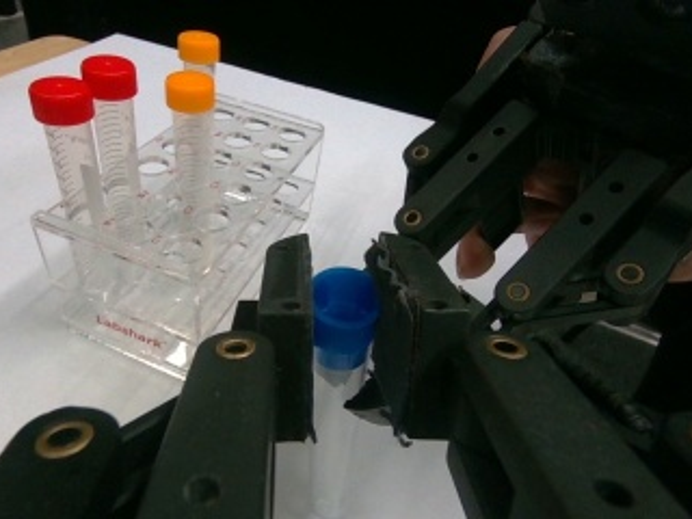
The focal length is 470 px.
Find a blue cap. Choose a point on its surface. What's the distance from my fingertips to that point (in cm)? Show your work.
Where the fingertips would meet: pixel (338, 291), depth ≈ 11.4 cm
Blue cap: pixel (344, 284), depth ≈ 9.7 cm
Ahead = object depth - fingertip depth = 9.7 - 11.4 = -1.7 cm
Right of the fingertips ≈ 0.0 cm
Down from the fingertips ≈ -0.3 cm
Distance = √(ahead² + right² + down²) = √((-1.7)² + 0.0² + (-0.3)²) = 1.7 cm
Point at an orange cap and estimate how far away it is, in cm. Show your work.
Location: (189, 85)
Opposite edges: (167, 92), (213, 92)
Size in the image = 213 - 167 = 46 px
Real size ≈ 1.9 cm
Depth = focal length · real size / size in the image = 470 · 1.9 / 46 = 19.4 cm
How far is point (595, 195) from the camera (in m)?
0.111
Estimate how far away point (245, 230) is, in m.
0.218
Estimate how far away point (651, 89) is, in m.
0.113
